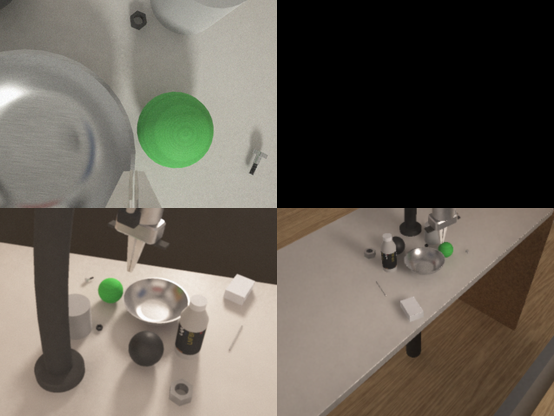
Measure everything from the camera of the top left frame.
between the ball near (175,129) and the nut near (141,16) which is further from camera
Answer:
the nut
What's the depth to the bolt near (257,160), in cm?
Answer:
around 22.6 centimetres
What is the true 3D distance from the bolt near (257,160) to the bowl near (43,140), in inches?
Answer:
around 7.1 inches
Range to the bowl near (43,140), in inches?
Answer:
around 8.2 inches
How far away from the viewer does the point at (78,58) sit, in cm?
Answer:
around 21.5 centimetres
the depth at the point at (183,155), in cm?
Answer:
around 17.2 centimetres
